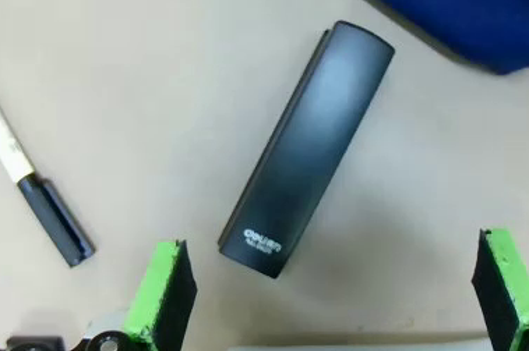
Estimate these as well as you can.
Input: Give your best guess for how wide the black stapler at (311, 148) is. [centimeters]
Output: The black stapler at (311, 148): about 3.0 cm.
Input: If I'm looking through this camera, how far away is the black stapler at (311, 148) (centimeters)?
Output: Depth: 20.6 cm.
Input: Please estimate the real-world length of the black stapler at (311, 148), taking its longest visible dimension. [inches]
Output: Estimated 4.4 in.
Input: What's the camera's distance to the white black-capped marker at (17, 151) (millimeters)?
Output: That's 226 mm.
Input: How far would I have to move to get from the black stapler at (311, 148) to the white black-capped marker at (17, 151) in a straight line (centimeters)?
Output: My estimate is 14.7 cm.
